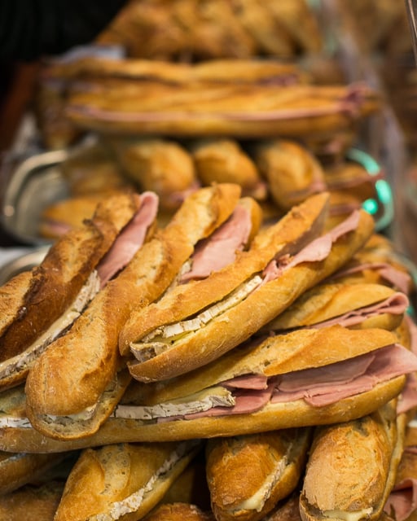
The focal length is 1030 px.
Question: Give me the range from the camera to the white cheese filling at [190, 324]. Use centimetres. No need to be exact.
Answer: 70 cm

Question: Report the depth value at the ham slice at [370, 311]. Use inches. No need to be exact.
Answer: 31 in

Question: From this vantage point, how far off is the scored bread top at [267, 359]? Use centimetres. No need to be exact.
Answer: 73 cm

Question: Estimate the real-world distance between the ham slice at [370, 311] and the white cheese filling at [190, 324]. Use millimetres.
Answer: 156 mm

